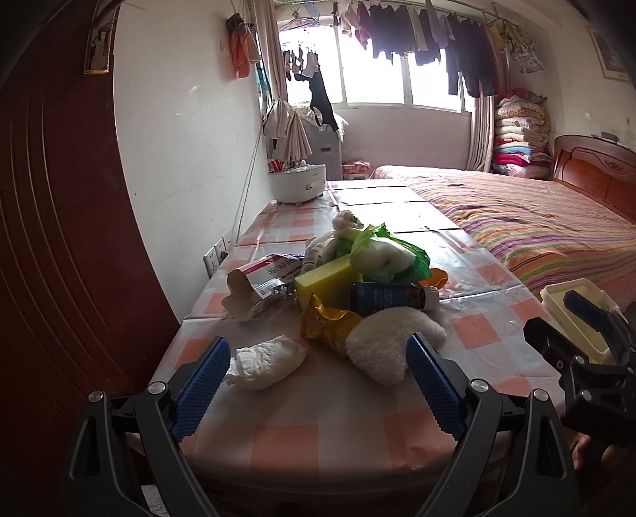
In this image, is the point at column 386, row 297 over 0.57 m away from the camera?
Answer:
No
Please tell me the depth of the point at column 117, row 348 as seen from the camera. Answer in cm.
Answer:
23.6 cm
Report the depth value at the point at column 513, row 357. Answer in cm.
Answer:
19.8 cm
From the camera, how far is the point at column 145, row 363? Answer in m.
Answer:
0.285 m
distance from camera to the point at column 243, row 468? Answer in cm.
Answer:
14.3 cm
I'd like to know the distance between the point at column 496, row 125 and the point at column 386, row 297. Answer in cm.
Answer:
313.6 cm
